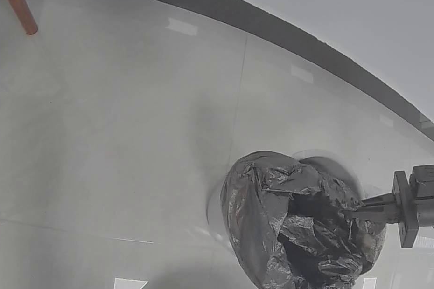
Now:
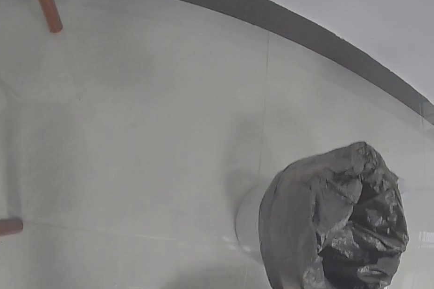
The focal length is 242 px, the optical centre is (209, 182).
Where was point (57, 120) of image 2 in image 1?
[32, 123]
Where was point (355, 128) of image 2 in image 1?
[336, 129]
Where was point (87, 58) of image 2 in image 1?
[62, 61]
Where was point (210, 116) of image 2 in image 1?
[181, 118]
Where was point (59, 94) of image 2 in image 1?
[34, 97]
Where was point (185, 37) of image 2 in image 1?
[160, 38]
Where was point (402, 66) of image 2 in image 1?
[389, 69]
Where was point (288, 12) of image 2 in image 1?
[266, 12]
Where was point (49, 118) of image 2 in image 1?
[25, 121]
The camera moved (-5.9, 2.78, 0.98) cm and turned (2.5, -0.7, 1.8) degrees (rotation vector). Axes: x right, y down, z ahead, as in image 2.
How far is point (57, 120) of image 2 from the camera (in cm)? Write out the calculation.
In image 1: (32, 123)
Lens distortion: too large to triangulate
Depth ≈ 39.3 cm
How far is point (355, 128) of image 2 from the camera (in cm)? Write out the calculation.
In image 1: (336, 129)
Lens distortion: too large to triangulate
Depth ≈ 62.8 cm
